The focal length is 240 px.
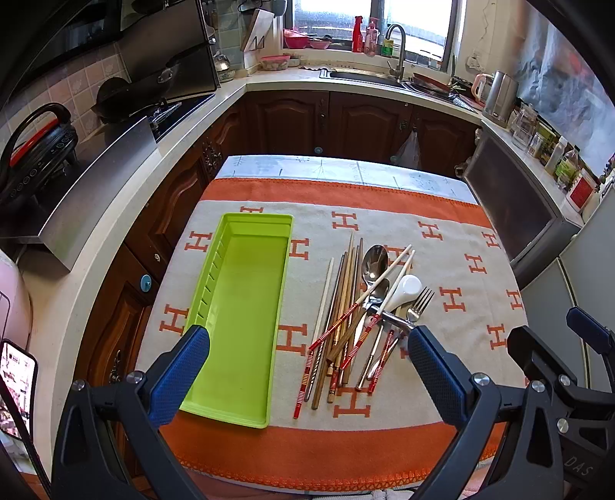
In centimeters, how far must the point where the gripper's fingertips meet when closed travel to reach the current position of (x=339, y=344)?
17.5

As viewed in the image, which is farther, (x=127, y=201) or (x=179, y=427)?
(x=127, y=201)

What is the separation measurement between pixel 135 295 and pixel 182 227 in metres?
0.23

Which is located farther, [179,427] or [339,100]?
[339,100]

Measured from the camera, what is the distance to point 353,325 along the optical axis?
0.985 ft

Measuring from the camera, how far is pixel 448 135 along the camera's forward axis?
83.9cm

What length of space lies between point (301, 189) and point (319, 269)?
197 millimetres

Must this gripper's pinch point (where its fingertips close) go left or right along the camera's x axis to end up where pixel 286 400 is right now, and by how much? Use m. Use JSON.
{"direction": "left", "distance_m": 0.024}

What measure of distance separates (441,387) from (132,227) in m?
0.49

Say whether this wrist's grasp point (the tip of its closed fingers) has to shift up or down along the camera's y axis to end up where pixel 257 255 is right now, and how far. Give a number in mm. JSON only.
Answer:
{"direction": "up", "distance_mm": 45}

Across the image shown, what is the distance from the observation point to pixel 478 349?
0.28m

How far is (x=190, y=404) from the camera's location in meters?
0.23

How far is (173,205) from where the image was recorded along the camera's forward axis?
49.7 centimetres

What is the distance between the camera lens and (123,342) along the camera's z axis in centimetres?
33.3

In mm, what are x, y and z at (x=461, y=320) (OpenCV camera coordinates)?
(248, 94, 310)

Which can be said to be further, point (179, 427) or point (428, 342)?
point (179, 427)

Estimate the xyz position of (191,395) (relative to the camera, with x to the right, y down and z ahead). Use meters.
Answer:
(-0.147, 0.172, 0.243)

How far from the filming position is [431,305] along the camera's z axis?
327 millimetres

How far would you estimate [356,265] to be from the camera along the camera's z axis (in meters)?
0.36

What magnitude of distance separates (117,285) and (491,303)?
26.49 inches

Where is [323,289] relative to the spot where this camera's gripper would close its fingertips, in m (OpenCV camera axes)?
(0.026, 0.005, 0.212)

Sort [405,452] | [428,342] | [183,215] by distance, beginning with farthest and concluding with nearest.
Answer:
[183,215]
[405,452]
[428,342]

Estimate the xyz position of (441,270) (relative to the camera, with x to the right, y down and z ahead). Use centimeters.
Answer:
(23.4, 1.7, 36.3)

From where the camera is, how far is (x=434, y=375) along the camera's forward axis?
0.257 ft

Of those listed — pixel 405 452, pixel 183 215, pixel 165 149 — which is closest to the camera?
pixel 405 452

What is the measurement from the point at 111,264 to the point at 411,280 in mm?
498

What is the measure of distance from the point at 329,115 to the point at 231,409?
102.8 cm
